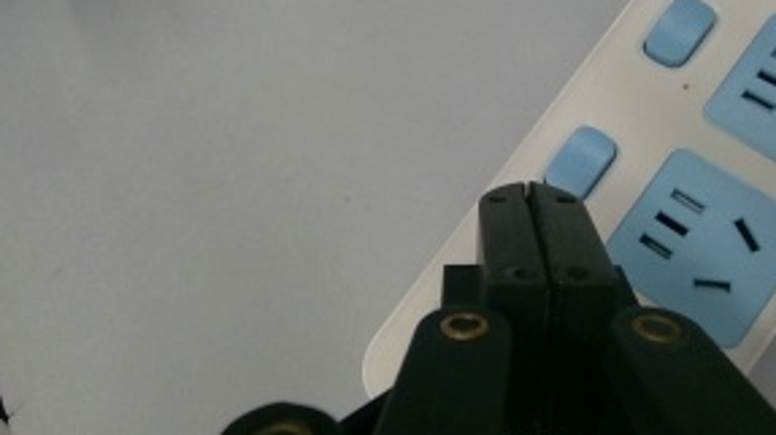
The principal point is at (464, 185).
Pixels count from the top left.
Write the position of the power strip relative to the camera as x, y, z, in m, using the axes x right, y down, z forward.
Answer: (0.067, -0.016, 0.134)
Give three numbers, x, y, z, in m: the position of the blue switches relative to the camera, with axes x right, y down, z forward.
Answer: (0.053, -0.039, 0.143)
